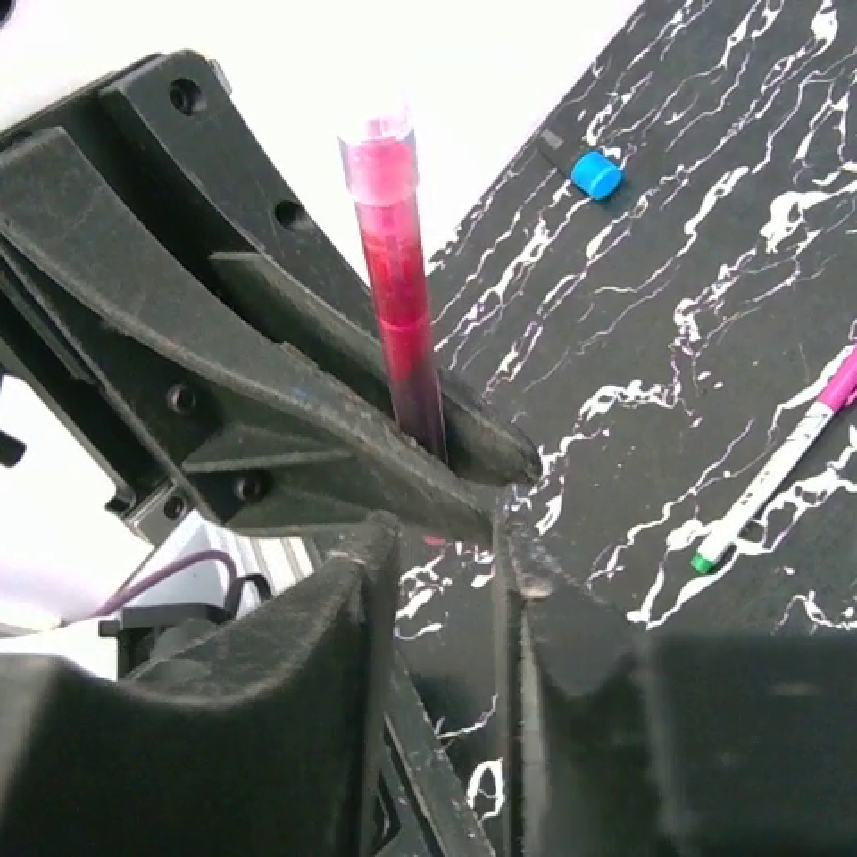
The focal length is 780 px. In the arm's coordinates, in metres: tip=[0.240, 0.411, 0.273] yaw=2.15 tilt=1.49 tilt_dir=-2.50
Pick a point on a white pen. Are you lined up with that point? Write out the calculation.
White pen: at (779, 457)
Going straight down, the gripper lands at: (853, 747)
Error right in the image ≈ 0.004 m
Error up in the image ≈ 0.132 m
Image right, in the arm's axes = (cos(yaw), sin(yaw)) = (cos(2.15), sin(2.15)) = (-0.547, 0.837)
Image up, in the arm's axes = (-sin(yaw), cos(yaw)) = (-0.837, -0.547)
Move = error right * image right + error up * image up = 0.004 * (-0.547, 0.837) + 0.132 * (-0.837, -0.547) = (-0.113, -0.069) m
Target = tip + move = (0.240, 0.411) + (-0.113, -0.069) = (0.127, 0.342) m
Distance to move = sqrt((-0.113)^2 + (-0.069)^2) = 0.132 m
Lined up (within 0.02 m)? 0.132 >= 0.02, so no
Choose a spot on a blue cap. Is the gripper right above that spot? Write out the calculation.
Blue cap: at (595, 174)
Going straight down, the gripper lands at: (853, 747)
Error right in the image ≈ -0.059 m
Error up in the image ≈ 0.379 m
Image right, in the arm's axes = (cos(yaw), sin(yaw)) = (cos(2.15), sin(2.15)) = (-0.547, 0.837)
Image up, in the arm's axes = (-sin(yaw), cos(yaw)) = (-0.837, -0.547)
Move = error right * image right + error up * image up = -0.059 * (-0.547, 0.837) + 0.379 * (-0.837, -0.547) = (-0.285, -0.257) m
Target = tip + move = (0.240, 0.411) + (-0.285, -0.257) = (-0.045, 0.154) m
Distance to move = sqrt((-0.285)^2 + (-0.257)^2) = 0.384 m
Lined up (within 0.02 m)? 0.384 >= 0.02, so no
